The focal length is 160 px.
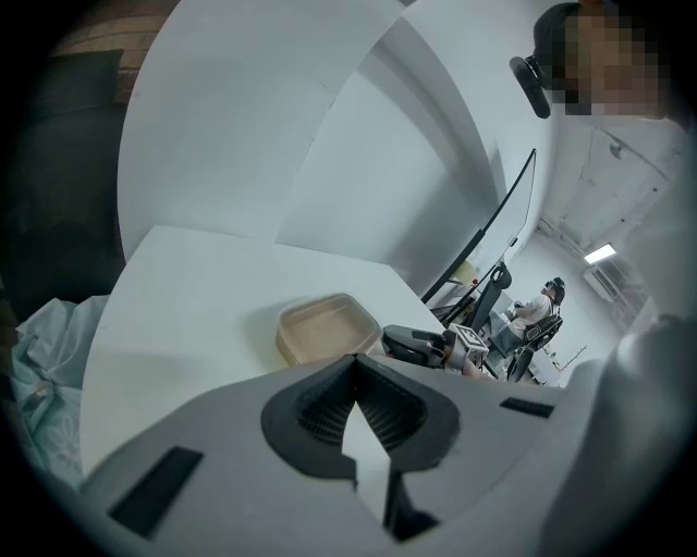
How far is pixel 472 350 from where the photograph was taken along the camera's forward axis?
217 mm

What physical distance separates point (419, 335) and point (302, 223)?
21.10 inches

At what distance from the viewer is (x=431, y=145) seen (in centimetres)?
57.5

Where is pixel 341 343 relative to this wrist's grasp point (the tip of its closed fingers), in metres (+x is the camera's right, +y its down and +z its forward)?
(-0.023, 0.063, 0.158)

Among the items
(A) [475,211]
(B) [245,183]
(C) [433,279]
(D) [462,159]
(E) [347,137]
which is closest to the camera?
(B) [245,183]

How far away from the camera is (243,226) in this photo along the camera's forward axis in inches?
13.41

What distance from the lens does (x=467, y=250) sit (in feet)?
2.324

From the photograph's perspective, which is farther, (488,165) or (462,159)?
(462,159)

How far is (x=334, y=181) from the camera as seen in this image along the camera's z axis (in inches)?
20.99

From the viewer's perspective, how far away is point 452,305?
8.891ft

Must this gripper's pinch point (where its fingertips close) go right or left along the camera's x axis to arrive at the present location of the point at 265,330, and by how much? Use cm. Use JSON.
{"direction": "left", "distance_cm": 13.2}

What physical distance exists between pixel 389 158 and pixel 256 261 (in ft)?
1.973

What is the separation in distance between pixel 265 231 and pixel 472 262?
110.0 cm

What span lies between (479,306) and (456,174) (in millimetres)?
830

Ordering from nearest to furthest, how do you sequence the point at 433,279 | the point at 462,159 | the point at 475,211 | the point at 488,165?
1. the point at 488,165
2. the point at 462,159
3. the point at 475,211
4. the point at 433,279

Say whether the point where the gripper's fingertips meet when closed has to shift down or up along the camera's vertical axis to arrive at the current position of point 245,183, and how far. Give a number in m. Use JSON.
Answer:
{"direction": "up", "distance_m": 0.247}

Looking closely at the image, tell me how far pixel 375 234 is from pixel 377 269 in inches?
9.88

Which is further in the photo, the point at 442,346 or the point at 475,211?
the point at 475,211

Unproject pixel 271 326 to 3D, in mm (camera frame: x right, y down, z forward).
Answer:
(-118, 78, 227)

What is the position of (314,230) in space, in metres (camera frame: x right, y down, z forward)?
(-0.143, -0.181, 0.630)

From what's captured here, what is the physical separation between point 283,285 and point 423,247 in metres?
1.015

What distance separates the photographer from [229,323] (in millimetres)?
193

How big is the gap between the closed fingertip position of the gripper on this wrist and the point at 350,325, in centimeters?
19.6

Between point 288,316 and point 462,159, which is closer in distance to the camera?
point 288,316

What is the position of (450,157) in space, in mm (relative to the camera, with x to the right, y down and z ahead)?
(511, -607, 655)

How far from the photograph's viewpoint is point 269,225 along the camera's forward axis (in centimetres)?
37.2

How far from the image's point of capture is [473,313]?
0.938 meters
